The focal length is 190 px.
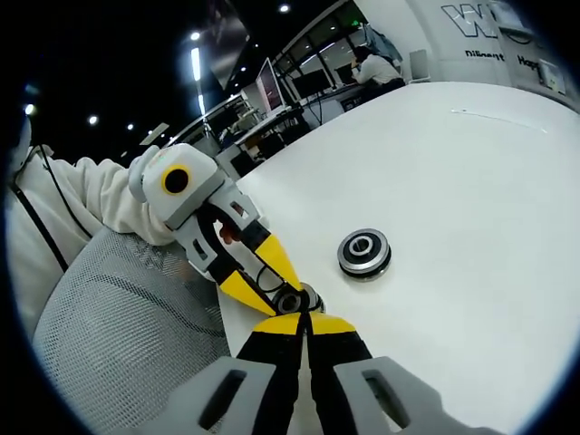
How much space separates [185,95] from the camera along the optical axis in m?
3.002

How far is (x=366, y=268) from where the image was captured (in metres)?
0.128

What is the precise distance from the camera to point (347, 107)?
1799mm

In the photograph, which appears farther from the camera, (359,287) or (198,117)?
(198,117)

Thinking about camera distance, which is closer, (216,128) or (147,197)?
(147,197)

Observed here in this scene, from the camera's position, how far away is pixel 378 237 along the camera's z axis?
0.140 m

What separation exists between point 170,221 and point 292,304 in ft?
0.444

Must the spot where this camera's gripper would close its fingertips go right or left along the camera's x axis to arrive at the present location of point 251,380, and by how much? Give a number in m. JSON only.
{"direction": "left", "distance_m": 0.018}

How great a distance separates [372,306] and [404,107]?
55.6 cm

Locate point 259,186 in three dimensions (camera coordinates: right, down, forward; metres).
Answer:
(-0.090, -0.085, 0.438)

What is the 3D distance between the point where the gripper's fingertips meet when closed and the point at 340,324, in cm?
4.2

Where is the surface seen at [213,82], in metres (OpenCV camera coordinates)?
(-1.936, -3.203, 3.222)

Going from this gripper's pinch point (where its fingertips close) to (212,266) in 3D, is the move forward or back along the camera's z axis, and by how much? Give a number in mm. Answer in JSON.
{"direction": "forward", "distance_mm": 20}

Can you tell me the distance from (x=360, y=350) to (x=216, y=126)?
3911 mm

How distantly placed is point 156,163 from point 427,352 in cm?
24.5

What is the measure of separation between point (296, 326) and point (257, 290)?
62mm

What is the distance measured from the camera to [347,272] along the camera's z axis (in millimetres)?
143

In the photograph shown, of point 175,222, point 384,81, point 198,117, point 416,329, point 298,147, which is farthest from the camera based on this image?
point 198,117

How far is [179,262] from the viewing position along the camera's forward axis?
255mm

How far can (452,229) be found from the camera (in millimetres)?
124

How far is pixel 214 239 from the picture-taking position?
17.5 cm

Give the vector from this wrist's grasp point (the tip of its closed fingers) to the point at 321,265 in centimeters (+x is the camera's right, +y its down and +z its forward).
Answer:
(1.8, -2.2, 4.9)

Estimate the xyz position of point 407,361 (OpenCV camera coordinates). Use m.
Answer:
(0.065, 0.083, 0.079)

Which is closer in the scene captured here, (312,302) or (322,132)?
(312,302)

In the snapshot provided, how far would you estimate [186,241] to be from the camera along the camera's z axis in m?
0.161

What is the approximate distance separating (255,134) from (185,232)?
2.157ft

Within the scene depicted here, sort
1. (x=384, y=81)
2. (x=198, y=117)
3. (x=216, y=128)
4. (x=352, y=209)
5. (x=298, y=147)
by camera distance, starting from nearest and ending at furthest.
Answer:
(x=352, y=209) → (x=298, y=147) → (x=384, y=81) → (x=216, y=128) → (x=198, y=117)
